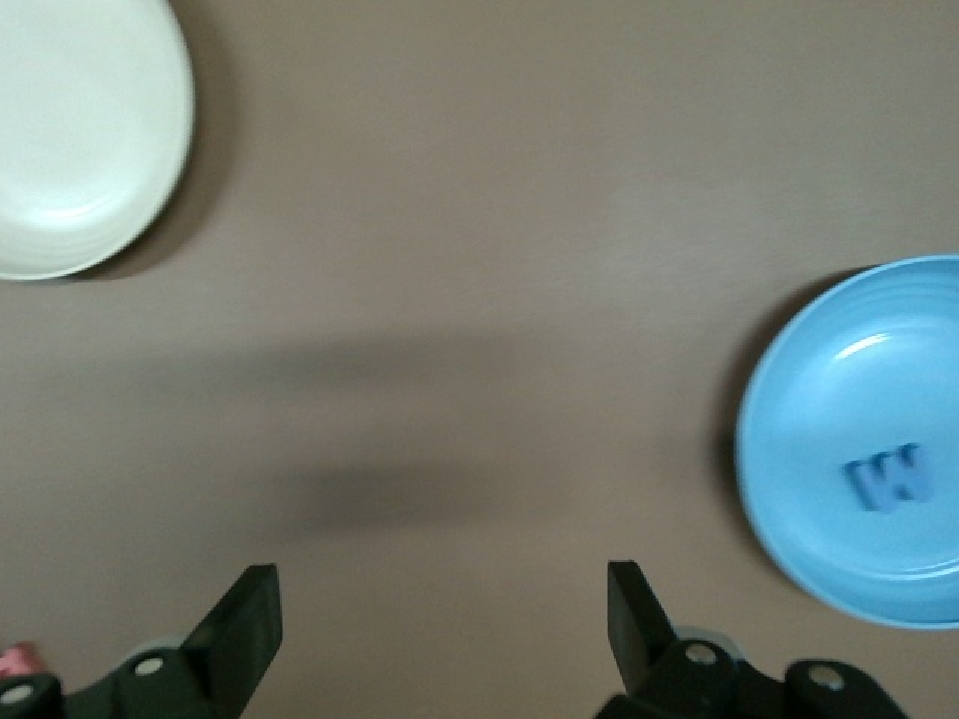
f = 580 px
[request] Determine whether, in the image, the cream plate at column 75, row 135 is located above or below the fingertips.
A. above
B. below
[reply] A.
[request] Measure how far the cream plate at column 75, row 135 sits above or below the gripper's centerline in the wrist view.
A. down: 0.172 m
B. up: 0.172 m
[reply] B.
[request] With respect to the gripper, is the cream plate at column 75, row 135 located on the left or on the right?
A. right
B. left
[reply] B.
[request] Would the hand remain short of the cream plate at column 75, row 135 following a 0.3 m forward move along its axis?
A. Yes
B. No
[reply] B.
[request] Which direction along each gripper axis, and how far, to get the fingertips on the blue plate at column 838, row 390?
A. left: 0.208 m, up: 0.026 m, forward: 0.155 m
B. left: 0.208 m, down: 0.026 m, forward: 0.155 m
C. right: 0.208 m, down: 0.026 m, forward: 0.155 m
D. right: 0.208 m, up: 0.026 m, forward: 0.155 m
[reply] D.
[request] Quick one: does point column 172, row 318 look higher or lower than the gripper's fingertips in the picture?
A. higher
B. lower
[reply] A.
